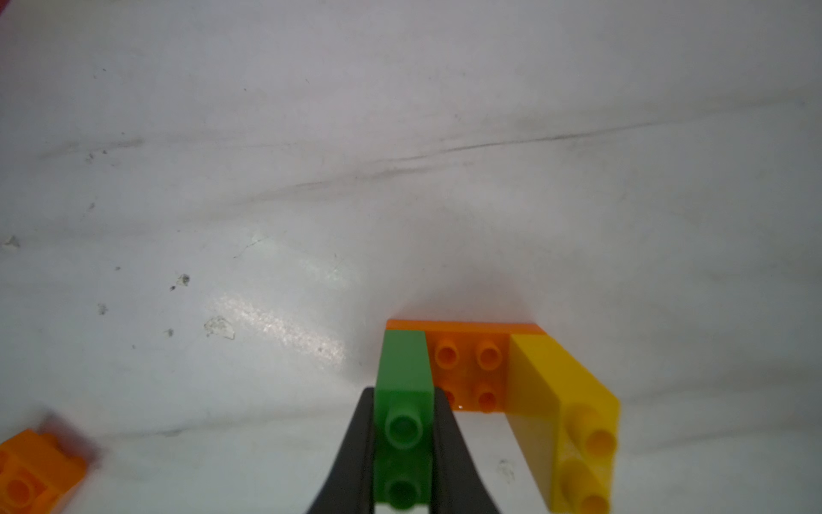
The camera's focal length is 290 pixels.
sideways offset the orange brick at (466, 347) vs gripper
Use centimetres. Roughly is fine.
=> right 2
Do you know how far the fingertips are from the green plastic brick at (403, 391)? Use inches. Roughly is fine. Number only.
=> 1
